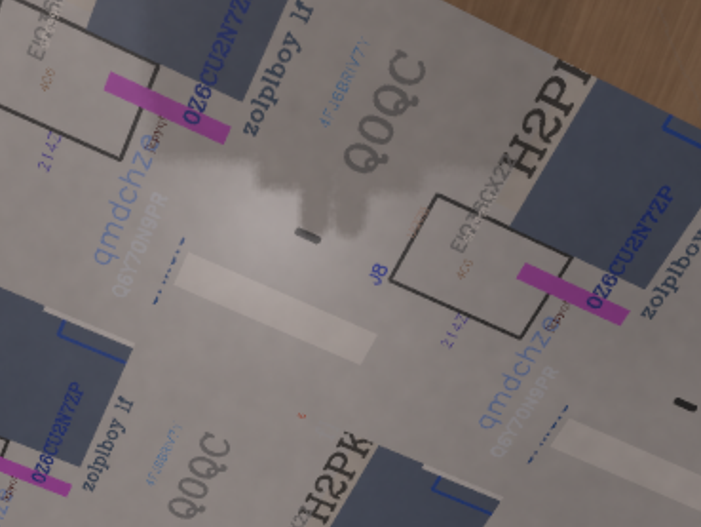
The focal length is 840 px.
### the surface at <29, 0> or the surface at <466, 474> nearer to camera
The surface at <29, 0>.

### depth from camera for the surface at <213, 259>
218 mm.

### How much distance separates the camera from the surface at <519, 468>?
247 mm.

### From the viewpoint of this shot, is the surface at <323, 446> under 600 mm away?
Yes.

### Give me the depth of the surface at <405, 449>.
242 mm.

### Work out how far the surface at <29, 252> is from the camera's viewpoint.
213 mm.

